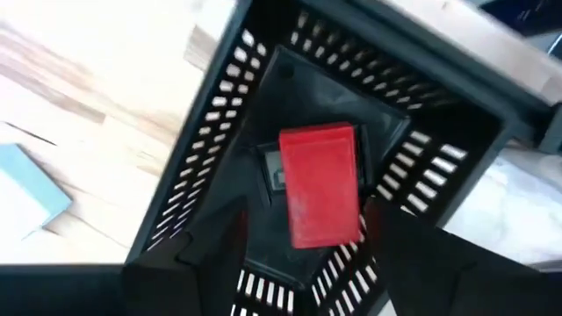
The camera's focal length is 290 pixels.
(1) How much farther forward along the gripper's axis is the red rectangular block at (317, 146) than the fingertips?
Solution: roughly 3.2 cm
